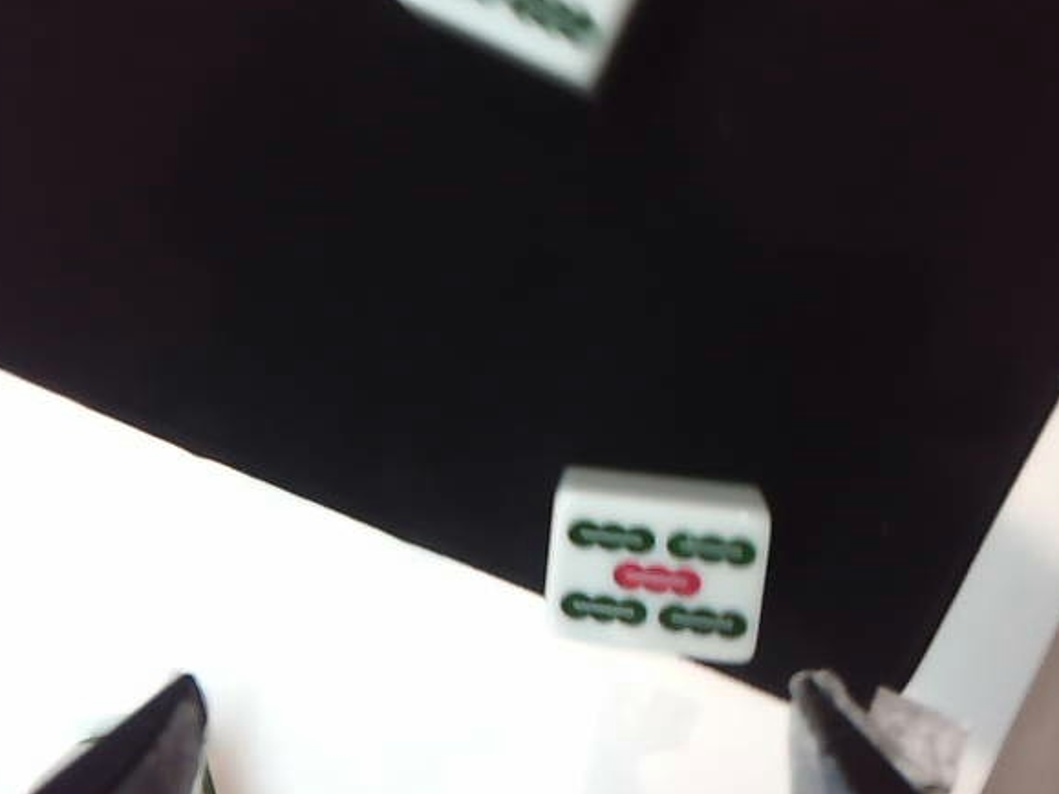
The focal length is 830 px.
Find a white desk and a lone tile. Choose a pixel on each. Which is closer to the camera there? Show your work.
White desk: at (247, 613), depth: about 20.8 cm
Lone tile: at (659, 566), depth: about 17.0 cm
Depths: 17.0 < 20.8
Closer to the camera: lone tile
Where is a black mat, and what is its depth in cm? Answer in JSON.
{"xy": [341, 211], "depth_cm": 18.8}
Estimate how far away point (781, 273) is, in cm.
18.0
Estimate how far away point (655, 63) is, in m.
0.176
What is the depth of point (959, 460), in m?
0.183
